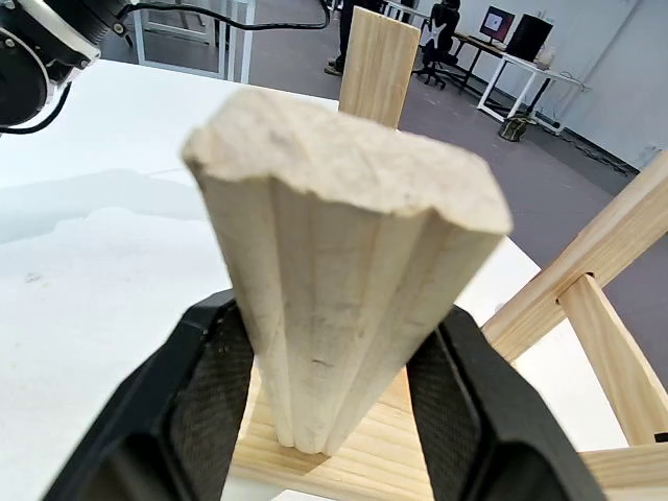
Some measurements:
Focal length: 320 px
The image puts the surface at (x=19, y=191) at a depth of 12 inches.
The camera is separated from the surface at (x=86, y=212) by 12 inches.
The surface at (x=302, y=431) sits 5 inches from the camera.
